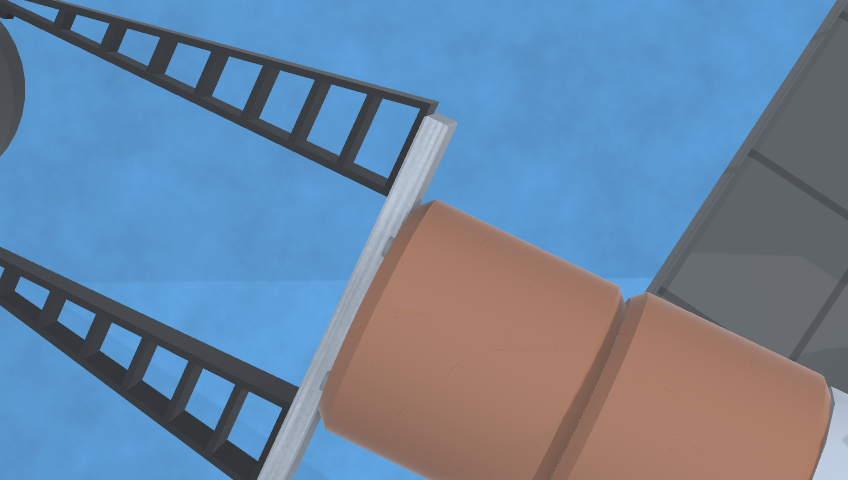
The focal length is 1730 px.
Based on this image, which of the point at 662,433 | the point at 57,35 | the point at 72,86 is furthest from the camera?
the point at 72,86

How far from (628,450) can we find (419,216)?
0.07m

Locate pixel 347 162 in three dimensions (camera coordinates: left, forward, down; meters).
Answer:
(0.018, 0.399, -0.018)

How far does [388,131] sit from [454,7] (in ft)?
0.40

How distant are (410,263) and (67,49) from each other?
3.910ft

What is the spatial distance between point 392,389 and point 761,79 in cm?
119.2

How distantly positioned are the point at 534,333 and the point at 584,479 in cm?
3.3

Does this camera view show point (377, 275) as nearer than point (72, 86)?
Yes

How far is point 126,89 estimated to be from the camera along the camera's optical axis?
1.52 m

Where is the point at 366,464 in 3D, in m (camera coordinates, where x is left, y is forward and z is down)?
(0.050, 1.521, 0.197)

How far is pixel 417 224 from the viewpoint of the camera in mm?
385

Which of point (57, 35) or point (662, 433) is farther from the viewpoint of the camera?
point (57, 35)

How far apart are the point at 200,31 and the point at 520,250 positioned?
3.808ft

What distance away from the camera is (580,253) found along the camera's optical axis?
151.9 cm

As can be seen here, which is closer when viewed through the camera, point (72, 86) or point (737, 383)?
point (737, 383)

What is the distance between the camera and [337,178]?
151.8cm

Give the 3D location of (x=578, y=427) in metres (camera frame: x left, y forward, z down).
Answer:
(-0.033, 0.373, 0.040)

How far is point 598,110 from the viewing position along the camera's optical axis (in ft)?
4.98

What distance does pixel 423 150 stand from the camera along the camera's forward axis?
389 mm

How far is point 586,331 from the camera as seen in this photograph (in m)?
0.38

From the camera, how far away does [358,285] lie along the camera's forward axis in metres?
0.39

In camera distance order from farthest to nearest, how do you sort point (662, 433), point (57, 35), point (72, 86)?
1. point (72, 86)
2. point (57, 35)
3. point (662, 433)

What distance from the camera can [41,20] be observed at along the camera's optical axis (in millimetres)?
403
